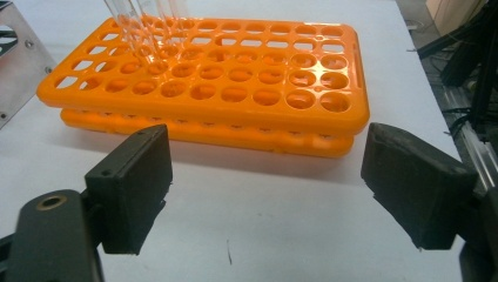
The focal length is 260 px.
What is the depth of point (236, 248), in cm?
16.0
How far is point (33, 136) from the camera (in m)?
0.228
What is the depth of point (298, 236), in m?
0.163
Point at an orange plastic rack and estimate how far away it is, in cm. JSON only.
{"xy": [258, 88], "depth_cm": 17.8}
